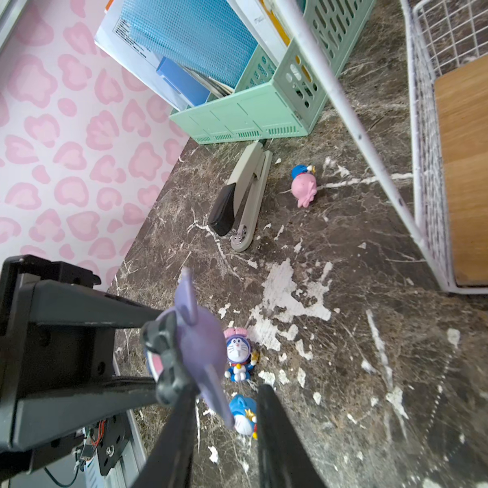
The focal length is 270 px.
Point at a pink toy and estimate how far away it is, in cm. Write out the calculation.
Location: (303, 190)
Edges: (304, 164), (304, 208)
Size in pixels = 208 - 164 = 44 px
Physical size ≈ 5.1 cm
Depth = focal length · physical size / size in pixels = 270 · 5.1 / 44 = 31.3 cm
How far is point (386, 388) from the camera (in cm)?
20.3
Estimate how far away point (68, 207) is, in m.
0.65
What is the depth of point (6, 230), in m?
0.60
